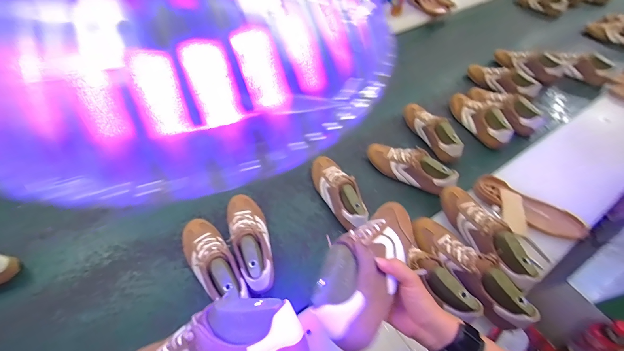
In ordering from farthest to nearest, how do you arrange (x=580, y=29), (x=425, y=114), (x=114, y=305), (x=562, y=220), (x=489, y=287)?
(x=580, y=29), (x=425, y=114), (x=562, y=220), (x=114, y=305), (x=489, y=287)

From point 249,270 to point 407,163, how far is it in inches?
21.30

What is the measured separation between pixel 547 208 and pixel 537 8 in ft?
5.76

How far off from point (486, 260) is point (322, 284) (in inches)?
15.90

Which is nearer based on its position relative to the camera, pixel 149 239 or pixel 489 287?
pixel 489 287

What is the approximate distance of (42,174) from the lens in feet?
0.16

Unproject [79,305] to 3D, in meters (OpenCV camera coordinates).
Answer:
(-0.528, 0.296, 0.624)

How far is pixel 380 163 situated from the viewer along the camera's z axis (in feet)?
2.92

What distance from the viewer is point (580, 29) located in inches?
61.86

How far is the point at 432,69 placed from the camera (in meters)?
1.29

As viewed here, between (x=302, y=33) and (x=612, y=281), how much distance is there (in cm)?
107.5

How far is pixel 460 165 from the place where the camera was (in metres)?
0.91

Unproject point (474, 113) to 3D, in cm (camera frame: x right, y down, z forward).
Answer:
(58.8, -22.5, 99.0)

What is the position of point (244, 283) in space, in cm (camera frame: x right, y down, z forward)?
(-15.2, 24.4, 61.9)

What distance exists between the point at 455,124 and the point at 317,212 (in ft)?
2.25

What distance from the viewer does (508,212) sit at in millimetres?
733

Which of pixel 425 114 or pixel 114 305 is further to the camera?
pixel 425 114

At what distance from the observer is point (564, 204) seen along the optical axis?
4.766 ft

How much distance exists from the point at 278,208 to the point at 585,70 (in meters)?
1.46

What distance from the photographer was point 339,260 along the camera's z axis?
0.39 m

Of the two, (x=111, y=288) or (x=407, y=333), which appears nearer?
(x=407, y=333)

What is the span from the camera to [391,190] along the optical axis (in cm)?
86.3

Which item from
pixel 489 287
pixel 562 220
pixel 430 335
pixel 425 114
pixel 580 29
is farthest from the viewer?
pixel 580 29
